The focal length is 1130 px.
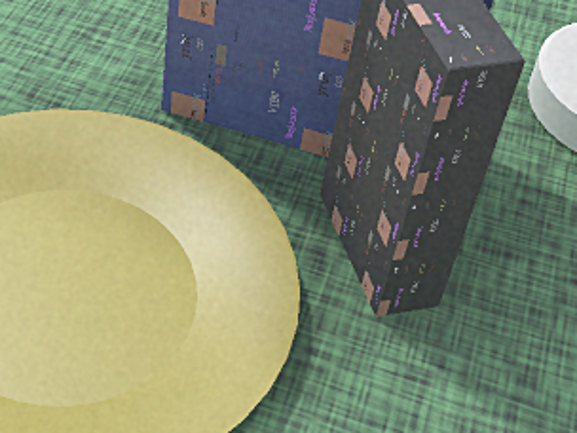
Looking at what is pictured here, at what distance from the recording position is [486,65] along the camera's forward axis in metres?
0.529

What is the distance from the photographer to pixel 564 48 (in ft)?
2.593

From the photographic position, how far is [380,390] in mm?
627

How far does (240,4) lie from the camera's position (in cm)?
67.1
